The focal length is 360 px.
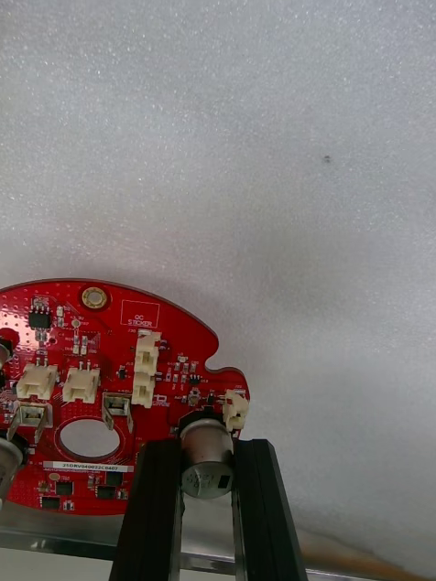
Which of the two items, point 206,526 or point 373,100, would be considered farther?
point 206,526

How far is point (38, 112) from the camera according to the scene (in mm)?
95

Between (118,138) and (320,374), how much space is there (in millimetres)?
117

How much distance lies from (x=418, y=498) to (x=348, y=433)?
7.1cm

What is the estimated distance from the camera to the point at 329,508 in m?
0.191

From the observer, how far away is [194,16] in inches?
3.58

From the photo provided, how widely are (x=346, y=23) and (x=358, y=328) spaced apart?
102mm

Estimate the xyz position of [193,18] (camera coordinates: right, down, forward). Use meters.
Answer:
(-0.006, -0.071, 0.091)

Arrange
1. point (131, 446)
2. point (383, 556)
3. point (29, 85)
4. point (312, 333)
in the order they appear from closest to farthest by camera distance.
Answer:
1. point (29, 85)
2. point (131, 446)
3. point (312, 333)
4. point (383, 556)

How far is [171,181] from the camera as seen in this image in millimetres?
108

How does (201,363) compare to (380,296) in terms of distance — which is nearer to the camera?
(201,363)

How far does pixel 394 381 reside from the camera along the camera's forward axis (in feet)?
0.520

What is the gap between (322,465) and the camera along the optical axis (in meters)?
0.176

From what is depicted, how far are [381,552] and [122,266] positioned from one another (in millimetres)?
203

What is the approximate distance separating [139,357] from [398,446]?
0.471 feet

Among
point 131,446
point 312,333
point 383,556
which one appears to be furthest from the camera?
point 383,556

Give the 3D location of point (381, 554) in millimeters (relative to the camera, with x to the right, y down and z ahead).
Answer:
(86, 139, 193)

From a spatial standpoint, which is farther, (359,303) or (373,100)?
(359,303)

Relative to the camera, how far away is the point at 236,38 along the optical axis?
0.310ft

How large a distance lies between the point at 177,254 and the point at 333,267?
0.184 ft

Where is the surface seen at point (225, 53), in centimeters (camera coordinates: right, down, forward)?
(0.2, -6.5, 9.6)

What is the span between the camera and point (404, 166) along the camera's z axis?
0.384ft

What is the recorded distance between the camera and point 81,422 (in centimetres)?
11.5
